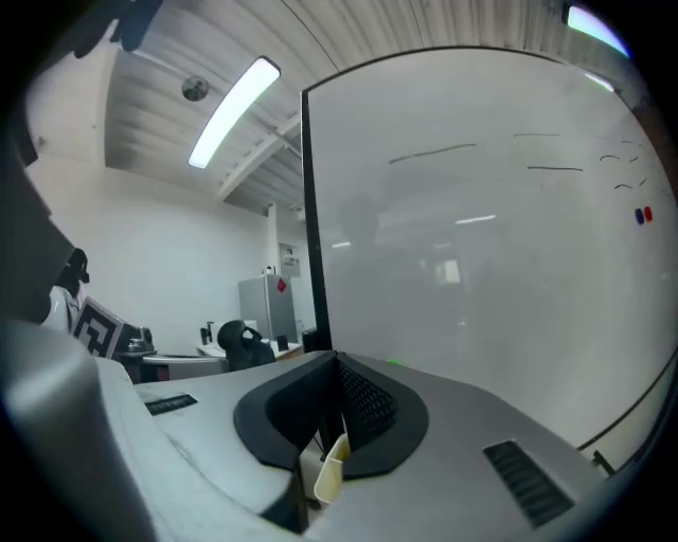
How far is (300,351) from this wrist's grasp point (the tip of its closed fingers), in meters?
1.507

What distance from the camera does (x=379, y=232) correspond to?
0.637 ft

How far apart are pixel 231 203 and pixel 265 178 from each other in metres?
0.731

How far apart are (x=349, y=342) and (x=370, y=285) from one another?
3.15 inches

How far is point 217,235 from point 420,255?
2726mm

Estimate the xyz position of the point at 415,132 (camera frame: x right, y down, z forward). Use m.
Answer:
(0.115, -0.203, 0.180)

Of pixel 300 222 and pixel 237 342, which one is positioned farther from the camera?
pixel 300 222

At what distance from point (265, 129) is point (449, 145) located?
2.151m

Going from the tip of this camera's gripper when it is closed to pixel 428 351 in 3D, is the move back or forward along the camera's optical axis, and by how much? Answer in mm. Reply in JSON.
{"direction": "forward", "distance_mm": 52}

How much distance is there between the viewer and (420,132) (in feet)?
0.581

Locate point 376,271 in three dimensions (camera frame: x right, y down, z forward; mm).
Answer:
(47, 3, 192)

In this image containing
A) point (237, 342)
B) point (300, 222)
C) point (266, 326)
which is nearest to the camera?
point (237, 342)

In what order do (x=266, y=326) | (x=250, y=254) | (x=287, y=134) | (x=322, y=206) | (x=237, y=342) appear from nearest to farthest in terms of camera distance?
(x=322, y=206)
(x=237, y=342)
(x=287, y=134)
(x=266, y=326)
(x=250, y=254)

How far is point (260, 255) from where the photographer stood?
8.779 feet

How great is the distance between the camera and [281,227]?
2939 mm

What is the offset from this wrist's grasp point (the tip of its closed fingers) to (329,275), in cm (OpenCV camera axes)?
(-0.4, -4.4, 11.0)

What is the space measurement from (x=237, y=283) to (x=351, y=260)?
2.580 metres

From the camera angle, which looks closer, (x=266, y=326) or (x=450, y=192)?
(x=450, y=192)

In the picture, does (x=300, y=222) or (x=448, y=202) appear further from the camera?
(x=300, y=222)

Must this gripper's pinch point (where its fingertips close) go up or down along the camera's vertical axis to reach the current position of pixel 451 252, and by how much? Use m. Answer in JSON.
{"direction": "up", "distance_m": 0.072}

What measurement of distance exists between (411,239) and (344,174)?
140mm

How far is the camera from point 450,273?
15.7 cm

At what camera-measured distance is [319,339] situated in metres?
0.210

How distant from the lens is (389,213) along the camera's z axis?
191 mm

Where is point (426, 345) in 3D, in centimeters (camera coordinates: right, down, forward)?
(10.1, 8.8, 16.0)

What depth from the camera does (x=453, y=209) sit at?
0.159m

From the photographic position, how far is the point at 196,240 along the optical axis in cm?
176.9
